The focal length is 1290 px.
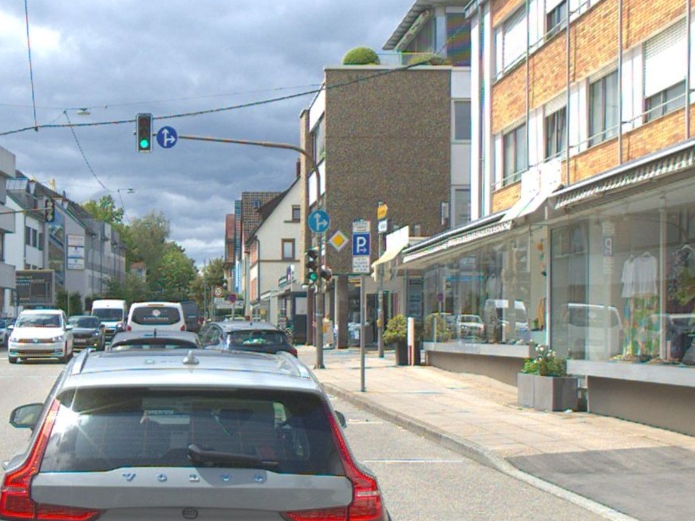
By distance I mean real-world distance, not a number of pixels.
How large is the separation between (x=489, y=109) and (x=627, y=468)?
2327cm

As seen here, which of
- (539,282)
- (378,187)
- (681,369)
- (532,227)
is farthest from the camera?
(378,187)

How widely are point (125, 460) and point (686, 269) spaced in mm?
12639

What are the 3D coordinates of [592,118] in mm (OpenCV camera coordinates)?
(5154, -2846, 28381)

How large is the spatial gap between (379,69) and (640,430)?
123 feet

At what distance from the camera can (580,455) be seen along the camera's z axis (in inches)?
585

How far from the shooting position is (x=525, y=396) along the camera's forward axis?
72.7 feet

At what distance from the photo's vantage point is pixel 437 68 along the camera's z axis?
53.3m

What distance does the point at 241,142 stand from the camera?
3511 cm

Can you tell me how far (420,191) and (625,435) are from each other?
36993 millimetres

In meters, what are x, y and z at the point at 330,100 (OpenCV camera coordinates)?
(-0.70, -6.16, 52.85)

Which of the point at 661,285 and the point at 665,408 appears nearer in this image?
the point at 665,408

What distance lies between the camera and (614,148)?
87.1 feet

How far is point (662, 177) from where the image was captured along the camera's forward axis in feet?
54.2

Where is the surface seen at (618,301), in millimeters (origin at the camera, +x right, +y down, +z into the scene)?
(4116, 609, 20313)

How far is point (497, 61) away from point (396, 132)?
1688 centimetres

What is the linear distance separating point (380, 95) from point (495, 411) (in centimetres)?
3388

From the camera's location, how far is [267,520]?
16.3 ft

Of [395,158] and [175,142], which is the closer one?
[175,142]

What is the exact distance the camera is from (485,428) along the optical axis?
1785cm

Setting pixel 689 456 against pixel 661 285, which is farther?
pixel 661 285

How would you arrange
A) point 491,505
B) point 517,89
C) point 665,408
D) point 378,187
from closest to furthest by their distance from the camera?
point 491,505 → point 665,408 → point 517,89 → point 378,187

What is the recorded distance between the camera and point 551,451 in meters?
15.2
